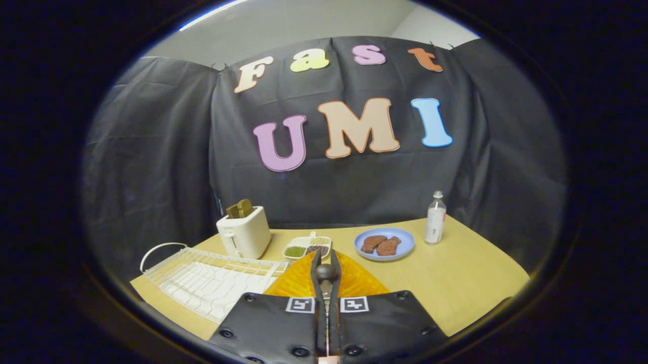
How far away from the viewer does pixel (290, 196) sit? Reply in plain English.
About 82.9 cm.
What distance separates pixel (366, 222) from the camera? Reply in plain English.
Approximately 79.5 cm.
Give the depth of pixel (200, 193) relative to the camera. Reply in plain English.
It's roughly 76.1 cm from the lens.
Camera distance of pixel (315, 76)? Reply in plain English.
Roughly 68.3 cm.
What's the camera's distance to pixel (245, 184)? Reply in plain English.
It's about 84.5 cm away.
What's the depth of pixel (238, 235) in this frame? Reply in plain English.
Approximately 43.0 cm.
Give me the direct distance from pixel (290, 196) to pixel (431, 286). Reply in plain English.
Approximately 74.5 cm.
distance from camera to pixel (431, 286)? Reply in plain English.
It's 25.8 cm away.
